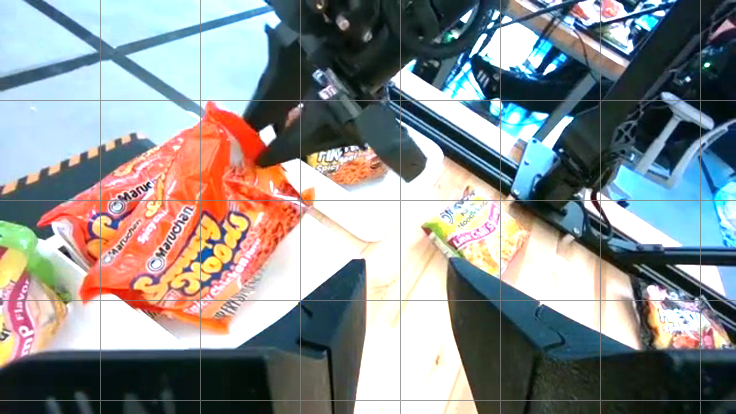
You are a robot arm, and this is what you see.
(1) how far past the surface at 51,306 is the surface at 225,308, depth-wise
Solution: 6.3cm.
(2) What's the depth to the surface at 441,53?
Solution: 24.7cm.
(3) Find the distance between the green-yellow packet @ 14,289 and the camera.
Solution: 20.3cm.
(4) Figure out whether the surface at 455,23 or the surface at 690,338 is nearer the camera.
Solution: The surface at 455,23.
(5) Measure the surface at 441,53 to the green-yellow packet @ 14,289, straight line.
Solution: 28.9cm.
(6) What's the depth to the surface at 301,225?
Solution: 34.6cm.
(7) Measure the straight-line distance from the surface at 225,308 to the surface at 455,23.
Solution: 27.3cm.
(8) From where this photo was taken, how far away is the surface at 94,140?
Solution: 140.4cm.
